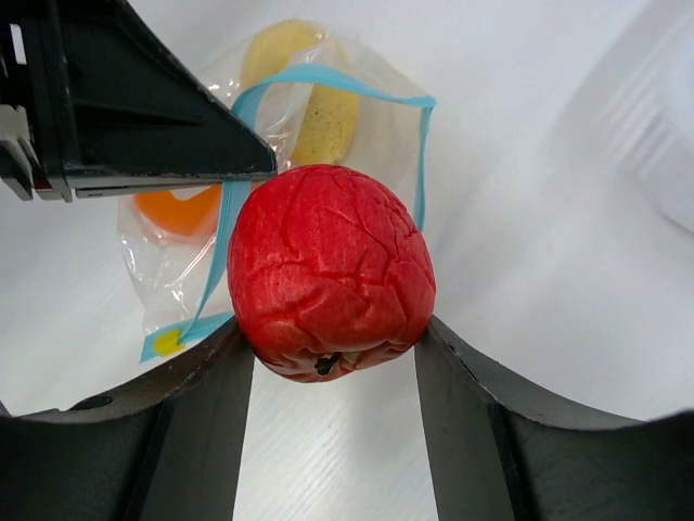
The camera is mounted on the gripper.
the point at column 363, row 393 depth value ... 0.246 m
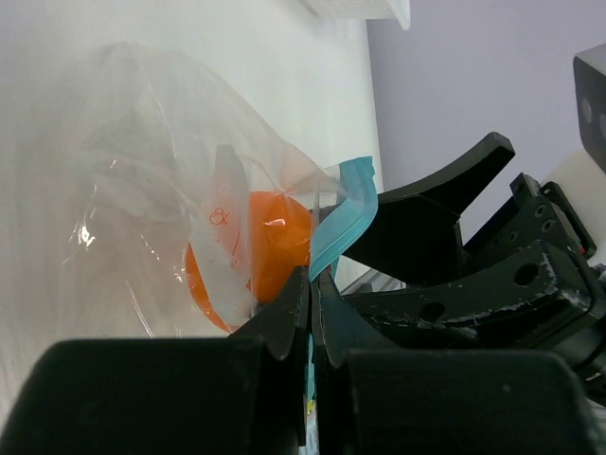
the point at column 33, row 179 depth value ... 0.162 m
